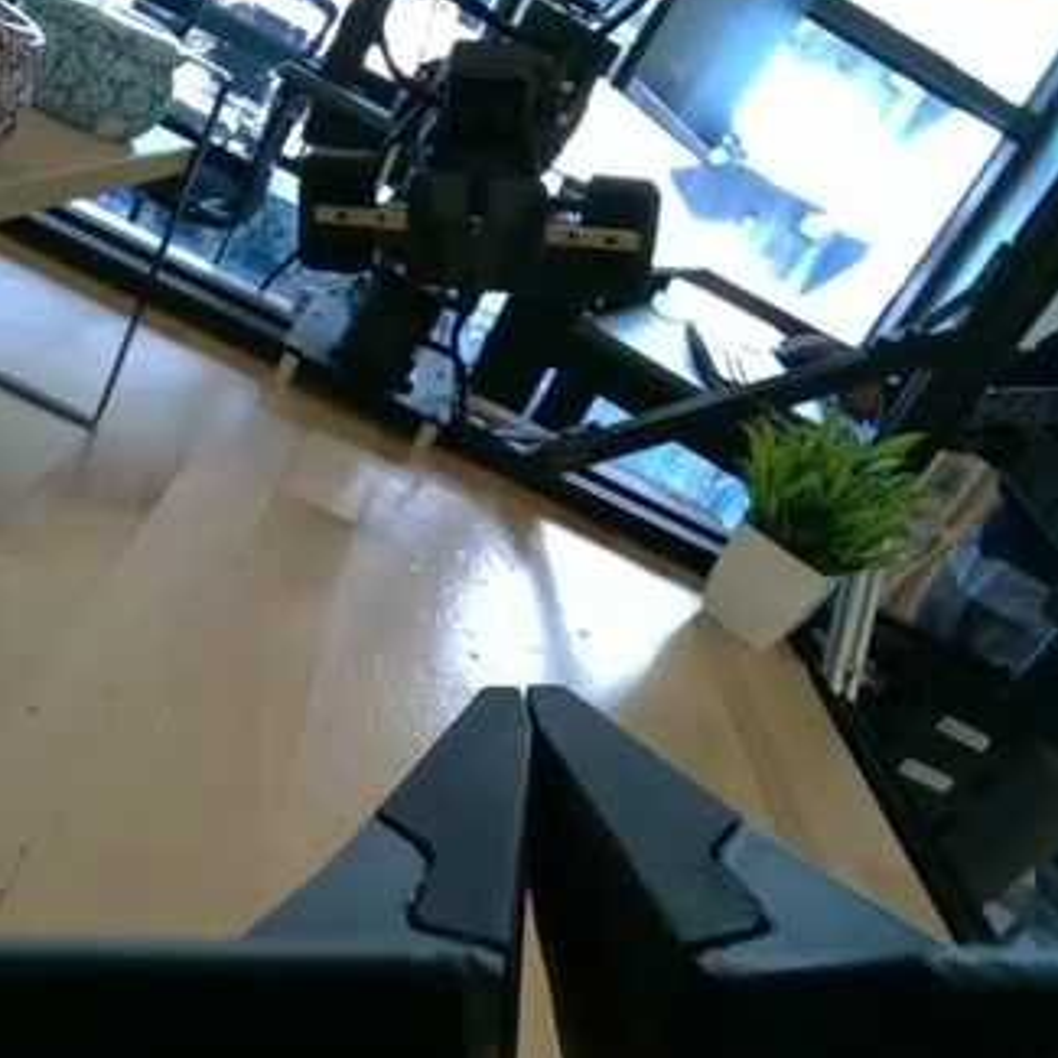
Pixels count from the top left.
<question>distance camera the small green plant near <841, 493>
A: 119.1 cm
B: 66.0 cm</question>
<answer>B</answer>
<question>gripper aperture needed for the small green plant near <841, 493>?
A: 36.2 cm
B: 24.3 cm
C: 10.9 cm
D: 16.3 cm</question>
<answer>C</answer>
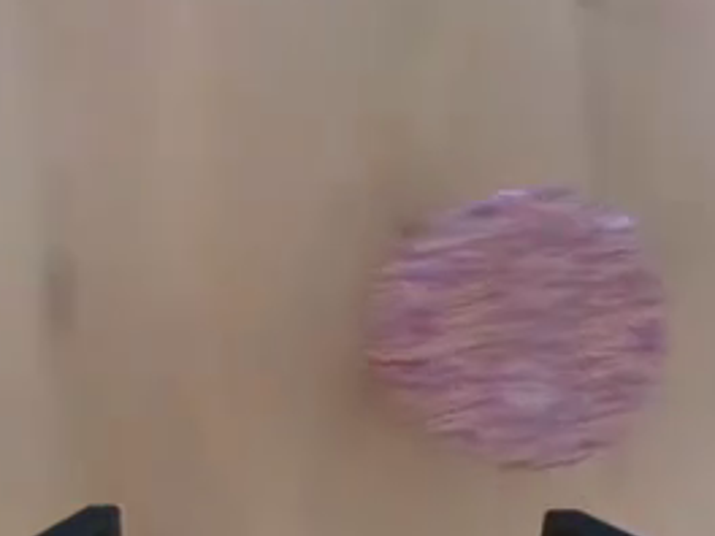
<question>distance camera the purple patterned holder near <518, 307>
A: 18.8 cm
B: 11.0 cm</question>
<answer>A</answer>
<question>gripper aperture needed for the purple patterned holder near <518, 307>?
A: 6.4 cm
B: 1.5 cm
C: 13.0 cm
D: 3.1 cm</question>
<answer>A</answer>
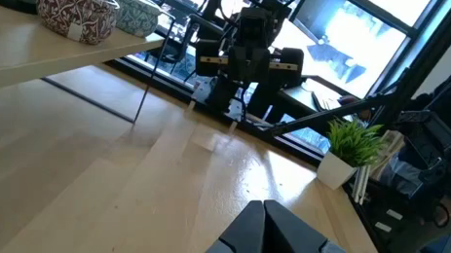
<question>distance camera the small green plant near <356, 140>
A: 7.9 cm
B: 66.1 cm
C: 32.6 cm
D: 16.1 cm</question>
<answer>B</answer>
